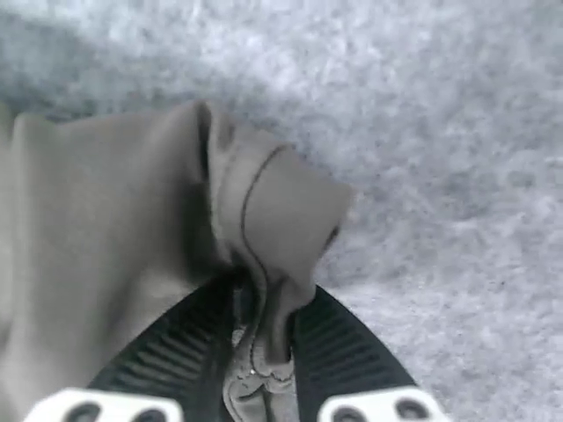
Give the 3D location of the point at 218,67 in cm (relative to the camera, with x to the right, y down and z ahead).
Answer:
(-1.6, -3.3, 9.1)

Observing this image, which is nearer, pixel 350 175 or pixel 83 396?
pixel 83 396

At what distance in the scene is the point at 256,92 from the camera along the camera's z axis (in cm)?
9.3

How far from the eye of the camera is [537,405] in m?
0.138

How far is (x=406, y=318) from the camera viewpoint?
4.76 inches

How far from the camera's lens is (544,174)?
9.9 centimetres

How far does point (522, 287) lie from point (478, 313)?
1.4 centimetres

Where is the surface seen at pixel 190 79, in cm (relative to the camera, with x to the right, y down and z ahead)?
(-2.3, -3.1, 9.2)

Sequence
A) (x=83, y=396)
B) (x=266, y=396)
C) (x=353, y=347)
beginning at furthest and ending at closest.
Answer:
(x=266, y=396) → (x=353, y=347) → (x=83, y=396)

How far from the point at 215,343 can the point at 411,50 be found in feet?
0.263

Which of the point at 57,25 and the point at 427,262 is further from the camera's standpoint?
the point at 427,262

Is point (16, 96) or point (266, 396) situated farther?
point (266, 396)

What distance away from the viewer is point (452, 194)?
10.3cm

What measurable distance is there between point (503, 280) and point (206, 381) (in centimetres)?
8.6

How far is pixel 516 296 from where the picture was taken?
0.380 ft

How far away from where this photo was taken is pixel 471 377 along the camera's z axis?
0.132m

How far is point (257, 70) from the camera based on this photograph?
9.1cm

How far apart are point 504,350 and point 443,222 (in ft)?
0.173

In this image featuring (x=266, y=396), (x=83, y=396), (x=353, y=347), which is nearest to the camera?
(x=83, y=396)

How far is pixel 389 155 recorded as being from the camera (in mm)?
99

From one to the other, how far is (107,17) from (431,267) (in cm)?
10.3

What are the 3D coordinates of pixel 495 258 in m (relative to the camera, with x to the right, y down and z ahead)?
(0.057, 0.013, 0.111)

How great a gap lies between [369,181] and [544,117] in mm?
43
